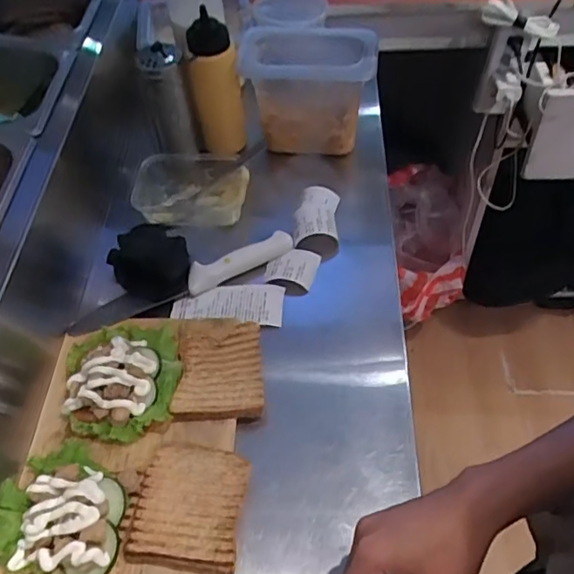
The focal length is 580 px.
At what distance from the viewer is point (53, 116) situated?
67.1 centimetres

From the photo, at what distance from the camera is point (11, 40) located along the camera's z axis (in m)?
0.740

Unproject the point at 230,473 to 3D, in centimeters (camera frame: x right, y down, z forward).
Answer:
(-5.1, 16.8, 52.2)

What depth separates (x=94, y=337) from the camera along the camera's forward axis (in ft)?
2.031

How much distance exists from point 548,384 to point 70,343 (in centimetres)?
142.0

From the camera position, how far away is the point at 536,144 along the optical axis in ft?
3.379

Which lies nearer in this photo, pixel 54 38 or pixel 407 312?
pixel 54 38

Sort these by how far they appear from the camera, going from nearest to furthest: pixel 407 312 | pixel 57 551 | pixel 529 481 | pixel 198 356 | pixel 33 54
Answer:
pixel 529 481
pixel 57 551
pixel 198 356
pixel 33 54
pixel 407 312

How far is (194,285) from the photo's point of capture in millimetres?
666

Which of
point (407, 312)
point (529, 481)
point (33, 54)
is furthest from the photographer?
point (407, 312)

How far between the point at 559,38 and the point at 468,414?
3.173ft

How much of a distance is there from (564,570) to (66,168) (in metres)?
0.724

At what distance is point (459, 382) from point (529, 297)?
29.6 cm

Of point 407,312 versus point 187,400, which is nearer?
point 187,400

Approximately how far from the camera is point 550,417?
1.605 meters

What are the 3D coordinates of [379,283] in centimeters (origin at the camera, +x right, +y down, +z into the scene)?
(25.9, -0.9, 160.7)

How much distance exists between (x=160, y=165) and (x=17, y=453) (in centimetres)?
40.3

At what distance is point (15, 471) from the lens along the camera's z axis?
549 mm

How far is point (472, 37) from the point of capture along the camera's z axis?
0.938m

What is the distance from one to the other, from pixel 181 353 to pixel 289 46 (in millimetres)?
419

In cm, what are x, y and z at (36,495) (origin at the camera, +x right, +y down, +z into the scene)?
(-21.8, 18.2, 50.2)

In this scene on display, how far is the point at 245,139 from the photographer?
2.743 ft

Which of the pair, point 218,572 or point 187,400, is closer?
point 218,572
